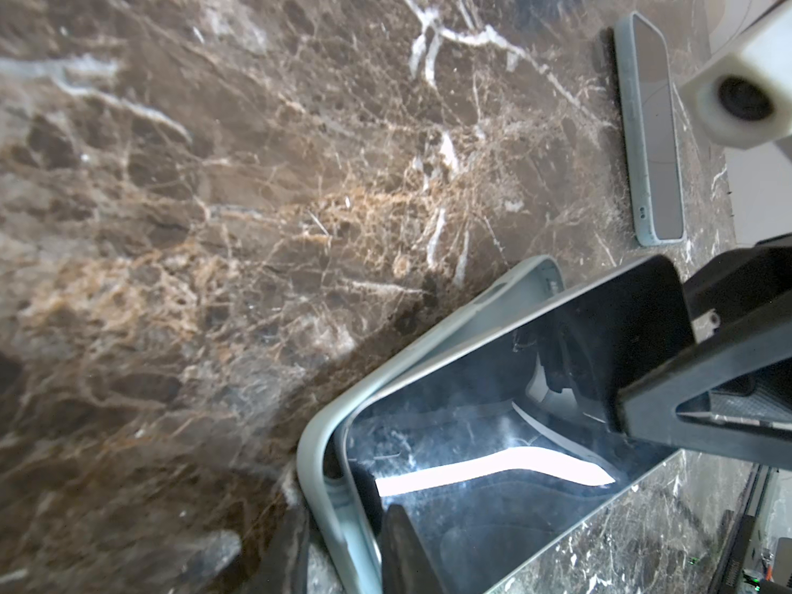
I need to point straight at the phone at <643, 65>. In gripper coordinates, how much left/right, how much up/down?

Go 21.0 cm to the right and 12.4 cm up.

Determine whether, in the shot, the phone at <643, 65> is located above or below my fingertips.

In the shot, the phone at <643, 65> is above the fingertips.

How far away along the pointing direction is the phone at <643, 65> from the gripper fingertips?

Roughly 23.0 cm.

